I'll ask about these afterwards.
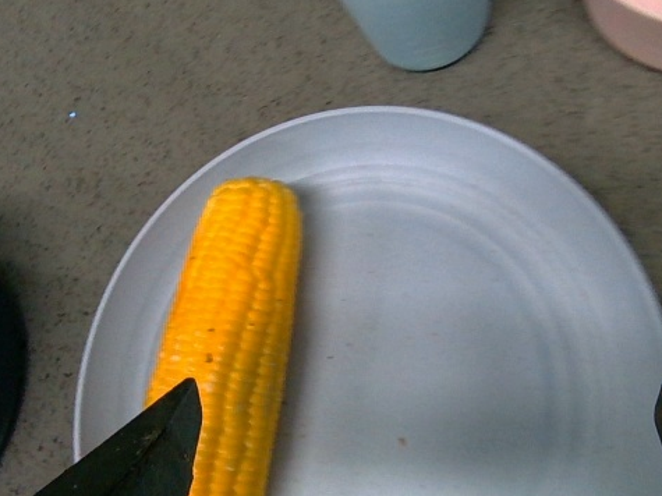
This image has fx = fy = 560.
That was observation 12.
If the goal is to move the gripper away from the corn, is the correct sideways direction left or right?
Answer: right
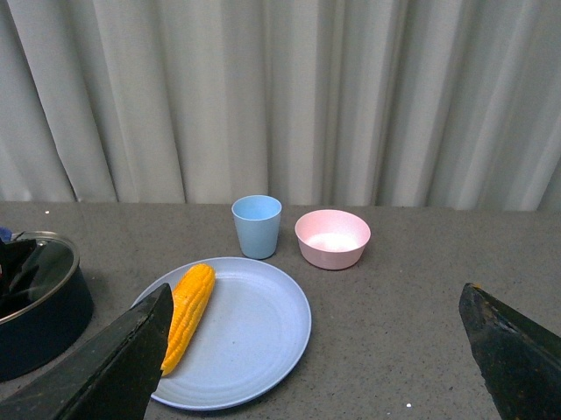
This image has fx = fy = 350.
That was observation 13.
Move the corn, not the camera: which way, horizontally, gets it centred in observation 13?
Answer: right
